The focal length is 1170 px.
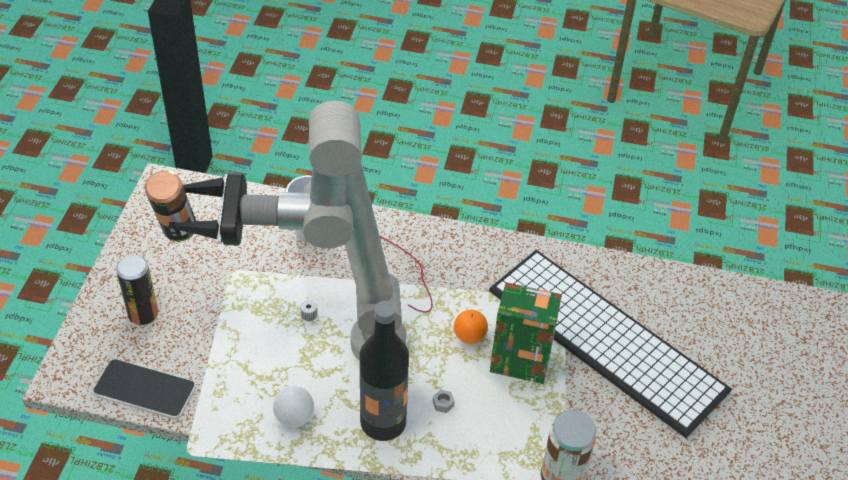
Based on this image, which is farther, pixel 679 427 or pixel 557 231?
pixel 557 231

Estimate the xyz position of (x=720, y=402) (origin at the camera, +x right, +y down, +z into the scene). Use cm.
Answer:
(49.8, 27.3, 196.8)

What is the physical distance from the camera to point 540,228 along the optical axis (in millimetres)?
3461

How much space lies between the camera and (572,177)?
3.604 meters

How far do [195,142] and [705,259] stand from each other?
1527 mm

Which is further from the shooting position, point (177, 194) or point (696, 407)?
point (696, 407)

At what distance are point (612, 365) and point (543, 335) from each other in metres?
0.179

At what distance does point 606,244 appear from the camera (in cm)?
342.8

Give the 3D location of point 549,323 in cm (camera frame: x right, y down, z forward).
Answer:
(19.9, 13.3, 186.0)

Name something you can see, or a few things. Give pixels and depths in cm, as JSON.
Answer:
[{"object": "gear", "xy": [308, 310], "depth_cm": 204.0}, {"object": "keyboard", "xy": [622, 348], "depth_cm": 201.8}]

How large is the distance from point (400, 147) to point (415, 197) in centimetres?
21.8

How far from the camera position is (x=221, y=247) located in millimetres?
2161

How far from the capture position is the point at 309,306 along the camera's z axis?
2054 mm

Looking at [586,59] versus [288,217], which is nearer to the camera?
[288,217]

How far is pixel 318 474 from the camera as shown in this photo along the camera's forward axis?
289.8cm

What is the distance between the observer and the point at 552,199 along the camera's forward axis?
3.540 m

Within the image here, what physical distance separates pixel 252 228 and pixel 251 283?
0.134 meters

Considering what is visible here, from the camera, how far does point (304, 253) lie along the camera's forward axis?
2.159 m
